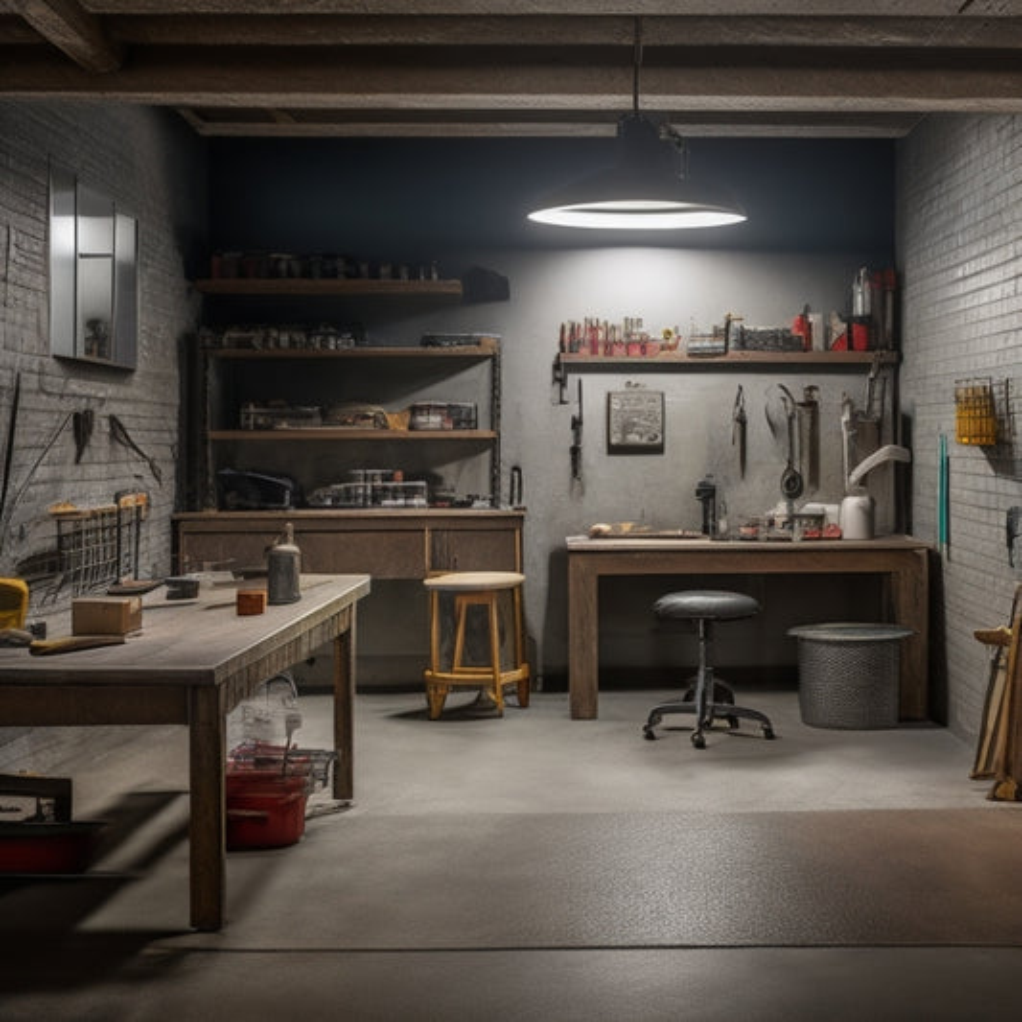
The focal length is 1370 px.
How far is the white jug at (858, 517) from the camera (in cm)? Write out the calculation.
Opposite edges: (856, 493), (856, 540)
True size ~ 25.6 cm
Size in the image = 540 - 493 = 47 px
Distance = focal length * true size / size in the image = 1370 * 25.6 / 47 = 746.2 cm
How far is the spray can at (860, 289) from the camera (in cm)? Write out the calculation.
Opposite edges: (862, 267), (861, 317)
True size ~ 29.3 cm
Size in the image = sqrt((862 - 861)**2 + (317 - 267)**2) = 50 px
Distance = focal length * true size / size in the image = 1370 * 29.3 / 50 = 802.8 cm
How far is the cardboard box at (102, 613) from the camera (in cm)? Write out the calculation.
Opposite edges: (71, 616), (142, 616)
True size ~ 21.9 cm
Size in the image = 142 - 71 = 71 px
Distance = focal length * true size / size in the image = 1370 * 21.9 / 71 = 422.6 cm
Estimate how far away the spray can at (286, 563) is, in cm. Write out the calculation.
Opposite edges: (285, 524), (286, 605)
True size ~ 29.2 cm
Size in the image = sqrt((286 - 285)**2 + (605 - 524)**2) = 81 px
Distance = focal length * true size / size in the image = 1370 * 29.2 / 81 = 493.9 cm
